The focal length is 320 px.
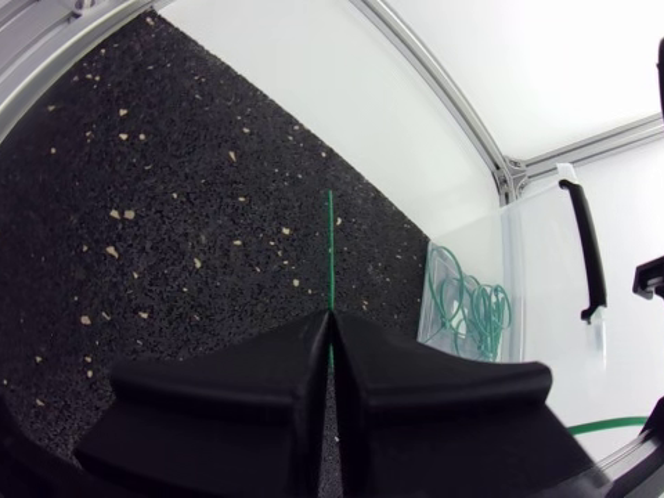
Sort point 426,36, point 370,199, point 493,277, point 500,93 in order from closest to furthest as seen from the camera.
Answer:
point 493,277 < point 370,199 < point 426,36 < point 500,93

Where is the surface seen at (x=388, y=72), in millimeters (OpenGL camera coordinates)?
(82, 258, -405)

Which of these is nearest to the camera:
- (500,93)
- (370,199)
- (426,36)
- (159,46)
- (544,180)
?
(159,46)

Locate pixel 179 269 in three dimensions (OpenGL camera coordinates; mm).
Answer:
(-85, -12, -161)

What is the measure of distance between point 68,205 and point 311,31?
12.60 inches

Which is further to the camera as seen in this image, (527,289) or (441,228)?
(441,228)

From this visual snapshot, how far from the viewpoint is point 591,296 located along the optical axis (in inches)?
6.16

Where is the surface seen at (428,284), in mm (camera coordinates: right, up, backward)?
(100, -38, -318)

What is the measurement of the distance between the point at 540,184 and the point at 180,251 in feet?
2.471

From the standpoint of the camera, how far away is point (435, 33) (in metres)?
0.458

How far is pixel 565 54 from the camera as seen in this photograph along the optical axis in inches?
15.19

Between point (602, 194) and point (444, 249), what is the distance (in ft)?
1.656

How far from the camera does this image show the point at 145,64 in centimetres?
15.9

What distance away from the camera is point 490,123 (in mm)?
593

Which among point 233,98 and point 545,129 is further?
point 545,129

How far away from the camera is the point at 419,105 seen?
0.451 metres

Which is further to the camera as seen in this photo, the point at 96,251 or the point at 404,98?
the point at 404,98

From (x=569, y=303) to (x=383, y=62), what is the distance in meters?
0.402

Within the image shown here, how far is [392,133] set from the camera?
365 millimetres

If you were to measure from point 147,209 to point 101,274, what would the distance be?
0.045 m

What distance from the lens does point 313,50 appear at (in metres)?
0.297

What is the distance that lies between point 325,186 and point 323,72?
144 mm

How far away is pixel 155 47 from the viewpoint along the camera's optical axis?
0.165 m
